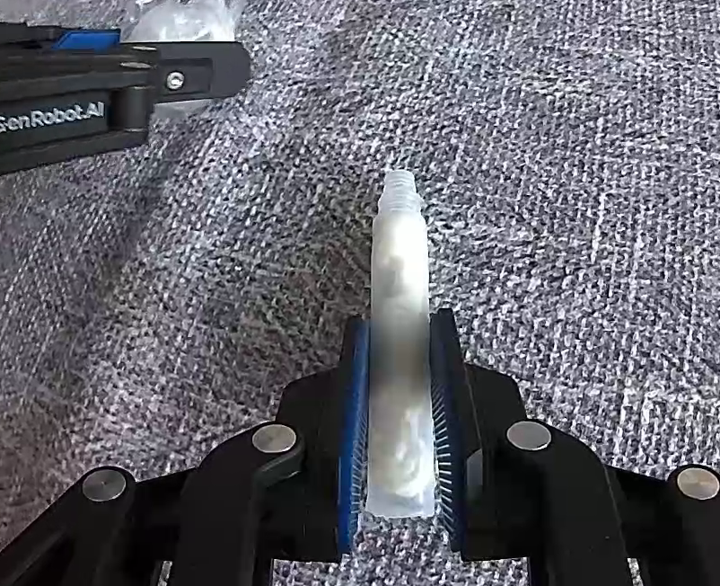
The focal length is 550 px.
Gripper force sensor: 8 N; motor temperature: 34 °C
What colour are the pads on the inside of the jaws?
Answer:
The pads on the inside of the jaws are blue.
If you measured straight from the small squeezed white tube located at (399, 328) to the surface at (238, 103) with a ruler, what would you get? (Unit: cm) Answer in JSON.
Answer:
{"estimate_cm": 10.2}
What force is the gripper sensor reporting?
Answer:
The gripper force sensor reports 8 N.
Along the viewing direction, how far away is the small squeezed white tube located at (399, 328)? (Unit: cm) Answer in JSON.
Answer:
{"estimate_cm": 12.3}
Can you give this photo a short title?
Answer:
Robot gripper holding a small tube
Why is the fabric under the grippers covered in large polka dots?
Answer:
It isn't; the fabric has a mottled, woven-looking texture with no polka dots.
